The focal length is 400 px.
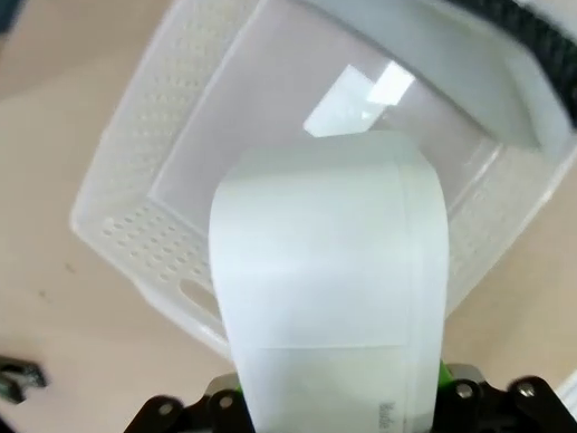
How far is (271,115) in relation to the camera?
0.267m

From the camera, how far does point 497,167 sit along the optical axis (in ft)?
0.738

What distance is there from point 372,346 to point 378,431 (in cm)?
2.8

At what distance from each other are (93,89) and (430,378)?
0.315 metres

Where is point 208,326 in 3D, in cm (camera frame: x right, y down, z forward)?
(-4.8, 6.5, 23.0)

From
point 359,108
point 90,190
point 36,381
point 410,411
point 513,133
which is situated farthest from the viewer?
point 36,381

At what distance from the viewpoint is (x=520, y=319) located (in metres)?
0.270

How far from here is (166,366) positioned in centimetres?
34.1

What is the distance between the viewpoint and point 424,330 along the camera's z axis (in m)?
0.075

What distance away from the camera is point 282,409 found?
8.6cm

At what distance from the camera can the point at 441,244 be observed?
0.229 feet

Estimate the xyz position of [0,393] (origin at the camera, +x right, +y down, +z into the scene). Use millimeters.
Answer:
(-343, 198, 356)

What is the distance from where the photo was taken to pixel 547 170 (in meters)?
0.175

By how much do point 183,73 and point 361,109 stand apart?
11.6 centimetres

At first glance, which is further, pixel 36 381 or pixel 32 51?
pixel 36 381

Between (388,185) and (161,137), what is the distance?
0.223 meters

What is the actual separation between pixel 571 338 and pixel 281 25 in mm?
331

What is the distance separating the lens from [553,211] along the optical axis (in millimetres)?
246

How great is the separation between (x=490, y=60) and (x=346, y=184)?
13.2cm

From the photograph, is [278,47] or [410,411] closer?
[410,411]

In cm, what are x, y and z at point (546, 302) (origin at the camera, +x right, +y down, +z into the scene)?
(19.9, 6.5, 26.2)

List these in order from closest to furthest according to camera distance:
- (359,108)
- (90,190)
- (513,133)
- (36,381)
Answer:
(513,133) → (90,190) → (359,108) → (36,381)

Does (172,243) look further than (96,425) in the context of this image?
No
